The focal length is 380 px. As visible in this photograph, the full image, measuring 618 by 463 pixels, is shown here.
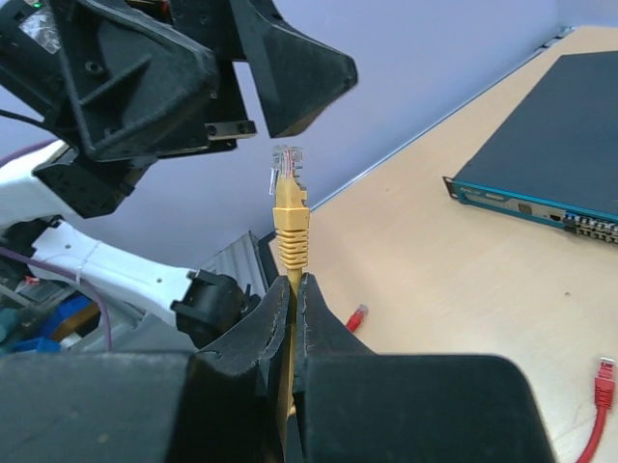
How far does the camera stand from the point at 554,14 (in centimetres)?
72.4

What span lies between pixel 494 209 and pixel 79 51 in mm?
482

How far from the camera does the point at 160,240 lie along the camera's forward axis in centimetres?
76.3

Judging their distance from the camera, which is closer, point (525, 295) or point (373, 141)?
point (525, 295)

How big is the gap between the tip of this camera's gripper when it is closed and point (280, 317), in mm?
50

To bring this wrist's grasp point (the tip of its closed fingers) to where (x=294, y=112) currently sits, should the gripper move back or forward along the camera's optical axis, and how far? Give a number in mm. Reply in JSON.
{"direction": "forward", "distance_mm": 57}

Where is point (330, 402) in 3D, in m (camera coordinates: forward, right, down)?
(0.031, 0.002, 0.014)

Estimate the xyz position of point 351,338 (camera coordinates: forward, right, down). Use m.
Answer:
(0.086, 0.009, 0.023)

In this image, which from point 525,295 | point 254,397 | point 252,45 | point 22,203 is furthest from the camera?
point 525,295

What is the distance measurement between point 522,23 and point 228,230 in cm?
69.8

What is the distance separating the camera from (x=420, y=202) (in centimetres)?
59.1

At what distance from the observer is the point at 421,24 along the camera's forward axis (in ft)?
2.204

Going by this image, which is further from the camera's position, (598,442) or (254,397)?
(598,442)

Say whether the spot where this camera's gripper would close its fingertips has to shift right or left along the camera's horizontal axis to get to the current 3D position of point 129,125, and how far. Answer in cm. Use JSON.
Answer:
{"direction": "left", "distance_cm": 7.1}

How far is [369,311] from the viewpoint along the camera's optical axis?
19.83 inches

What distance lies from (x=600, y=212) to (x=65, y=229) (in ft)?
2.003

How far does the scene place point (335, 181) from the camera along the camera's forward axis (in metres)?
0.790

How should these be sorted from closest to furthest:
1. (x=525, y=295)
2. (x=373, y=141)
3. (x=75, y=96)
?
(x=75, y=96) → (x=525, y=295) → (x=373, y=141)

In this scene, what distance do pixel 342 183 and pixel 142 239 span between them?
41.7 centimetres

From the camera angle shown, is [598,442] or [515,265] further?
[515,265]

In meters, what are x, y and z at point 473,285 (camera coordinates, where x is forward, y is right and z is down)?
(0.448, 0.191, 0.061)

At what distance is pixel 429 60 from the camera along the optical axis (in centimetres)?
70.7

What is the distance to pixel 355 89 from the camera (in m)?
0.701

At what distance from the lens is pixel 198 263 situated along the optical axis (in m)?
0.817

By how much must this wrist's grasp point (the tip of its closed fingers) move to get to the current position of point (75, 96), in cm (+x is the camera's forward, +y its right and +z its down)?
(1.7, -9.8, -8.0)

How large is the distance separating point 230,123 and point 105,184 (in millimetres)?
141

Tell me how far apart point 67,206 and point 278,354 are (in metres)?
0.367
